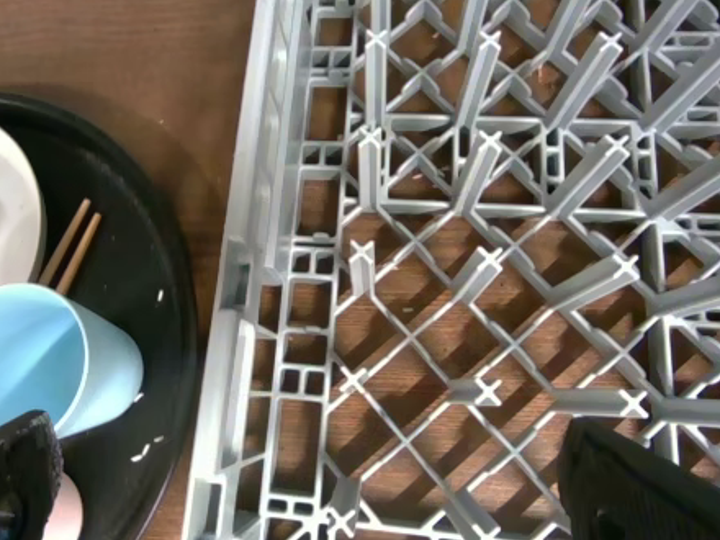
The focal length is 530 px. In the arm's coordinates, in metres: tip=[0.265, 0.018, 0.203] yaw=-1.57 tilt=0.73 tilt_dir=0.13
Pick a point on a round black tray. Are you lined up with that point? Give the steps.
Round black tray: pixel (135, 265)
Going straight down, the gripper lands at: (351, 418)
Error right in the picture ≈ -0.136 m
Error up in the picture ≈ 0.092 m
Picture right, in the arm's axes = (cos(yaw), sin(yaw)) = (cos(-1.57), sin(-1.57)) = (0.001, -1.000)
Picture up, in the arm's axes = (-sin(yaw), cos(yaw)) = (1.000, 0.001)
Move = error right * picture right + error up * picture up = -0.136 * (0.001, -1.000) + 0.092 * (1.000, 0.001) = (0.092, 0.136) m
Target = tip + move = (0.265, 0.018) + (0.092, 0.136) = (0.357, 0.154) m
Distance to move = sqrt(0.092^2 + 0.136^2) = 0.164 m
Lined up (within 0.02 m)? 0.164 >= 0.02, so no
